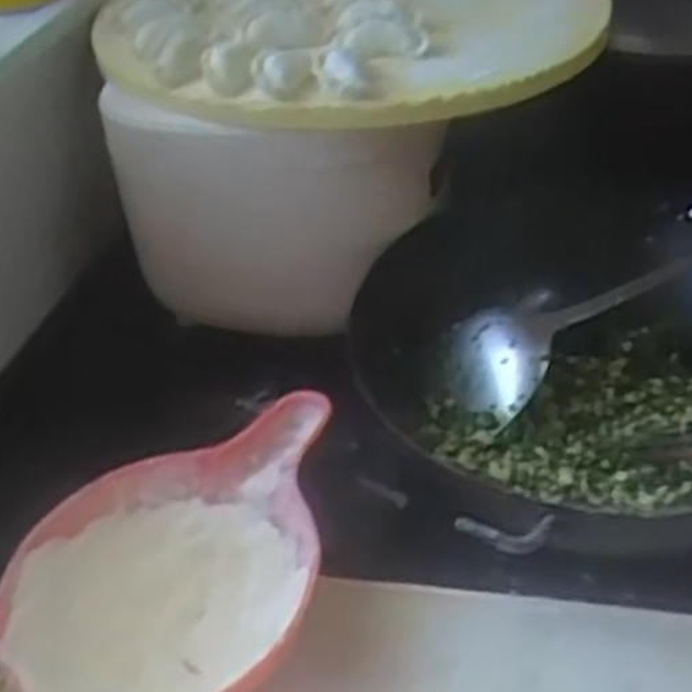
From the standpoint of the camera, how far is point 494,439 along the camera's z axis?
692mm

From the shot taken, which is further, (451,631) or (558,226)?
(558,226)

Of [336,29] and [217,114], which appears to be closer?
[217,114]

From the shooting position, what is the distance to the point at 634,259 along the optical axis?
799 millimetres

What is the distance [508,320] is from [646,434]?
11.4cm

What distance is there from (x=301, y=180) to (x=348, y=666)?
322mm

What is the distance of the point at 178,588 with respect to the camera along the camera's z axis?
0.65 meters

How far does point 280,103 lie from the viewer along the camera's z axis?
0.69 metres

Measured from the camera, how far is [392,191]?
0.76 meters

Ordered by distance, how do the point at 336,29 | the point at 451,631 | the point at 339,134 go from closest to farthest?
the point at 451,631 < the point at 339,134 < the point at 336,29

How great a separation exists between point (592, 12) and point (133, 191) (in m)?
0.37

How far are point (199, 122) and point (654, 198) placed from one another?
1.074ft

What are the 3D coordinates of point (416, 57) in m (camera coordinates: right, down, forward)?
(0.049, -0.202, 0.746)

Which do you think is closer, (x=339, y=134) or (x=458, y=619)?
(x=458, y=619)

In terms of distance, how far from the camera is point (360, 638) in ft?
2.06

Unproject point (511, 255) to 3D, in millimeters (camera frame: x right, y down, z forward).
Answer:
(121, -67, 790)

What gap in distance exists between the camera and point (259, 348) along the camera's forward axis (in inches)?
33.35

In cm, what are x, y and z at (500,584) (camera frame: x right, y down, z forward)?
(8.9, 13.6, 63.9)

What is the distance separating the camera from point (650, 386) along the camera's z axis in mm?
743

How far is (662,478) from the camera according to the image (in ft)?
2.14

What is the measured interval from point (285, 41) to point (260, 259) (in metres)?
0.17

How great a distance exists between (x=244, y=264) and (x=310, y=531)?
0.955 ft

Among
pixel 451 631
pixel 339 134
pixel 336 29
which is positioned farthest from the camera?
pixel 336 29
